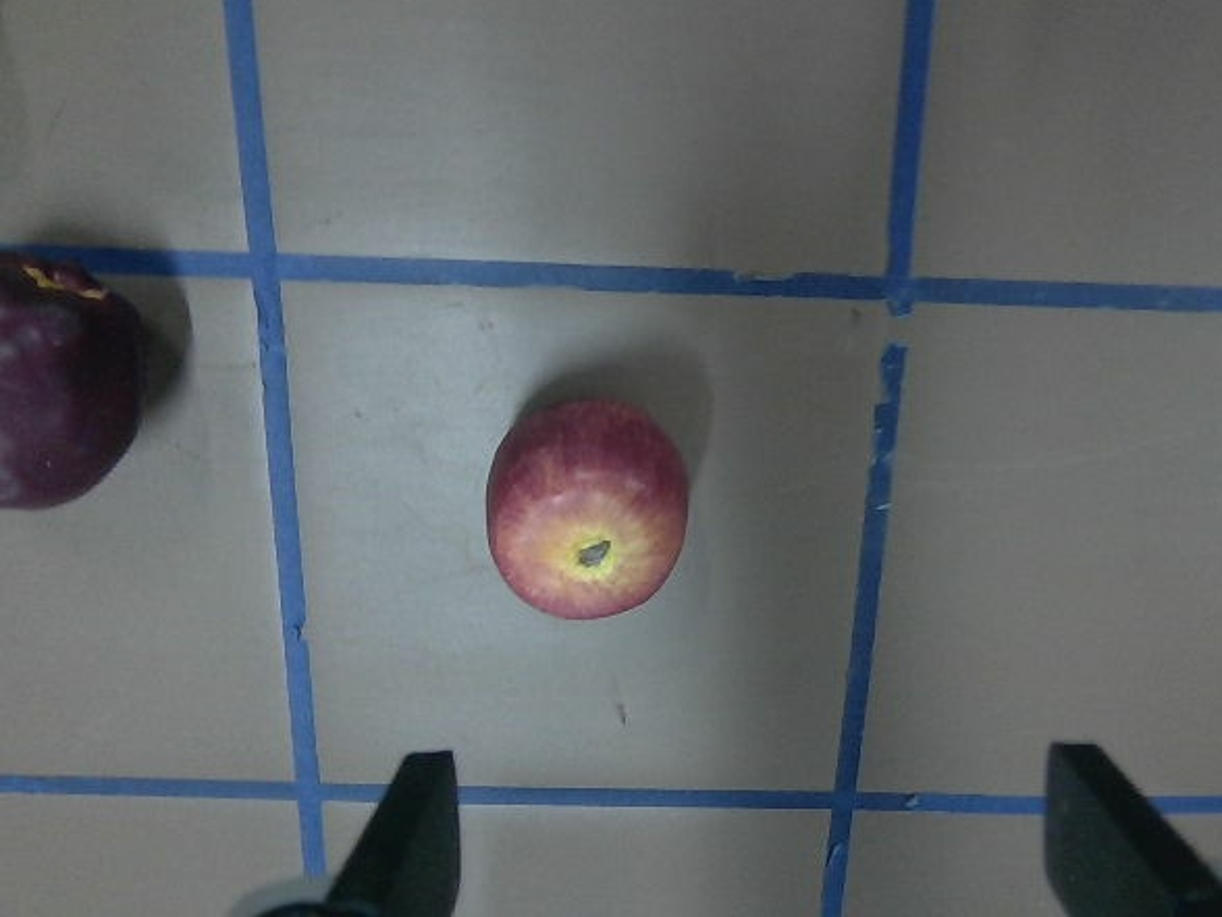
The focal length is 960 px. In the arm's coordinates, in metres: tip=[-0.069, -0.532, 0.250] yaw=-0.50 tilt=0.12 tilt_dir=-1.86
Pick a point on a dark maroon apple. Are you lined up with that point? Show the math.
Dark maroon apple: at (71, 354)
Spot straight below the gripper: (690, 434)
Error right in the image ≈ -0.200 m
Error up in the image ≈ 0.048 m
Image right, in the arm's axes = (cos(yaw), sin(yaw)) = (cos(-0.50), sin(-0.50)) = (0.878, -0.479)
Image up, in the arm's axes = (-sin(yaw), cos(yaw)) = (0.479, 0.878)
Move = error right × image right + error up × image up = -0.200 × (0.878, -0.479) + 0.048 × (0.479, 0.878) = (-0.153, 0.138) m
Goal = tip + move = (-0.069, -0.532) + (-0.153, 0.138) = (-0.222, -0.394) m
Length of the move = √((-0.153)² + 0.138²) = 0.206 m
Lined up (within 0.02 m)? 0.206 ≥ 0.02, so no
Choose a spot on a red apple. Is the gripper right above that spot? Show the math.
Red apple: at (589, 479)
Spot straight below the gripper: (690, 434)
Error right in the image ≈ -0.036 m
Error up in the image ≈ 0.002 m
Image right, in the arm's axes = (cos(yaw), sin(yaw)) = (cos(-0.50), sin(-0.50)) = (0.878, -0.479)
Image up, in the arm's axes = (-sin(yaw), cos(yaw)) = (0.479, 0.878)
Move = error right × image right + error up × image up = -0.036 × (0.878, -0.479) + 0.002 × (0.479, 0.878) = (-0.031, 0.019) m
Goal = tip + move = (-0.069, -0.532) + (-0.031, 0.019) = (-0.100, -0.513) m
Length of the move = √((-0.031)² + 0.019²) = 0.036 m
Lined up (within 0.02 m)? 0.036 ≥ 0.02, so no
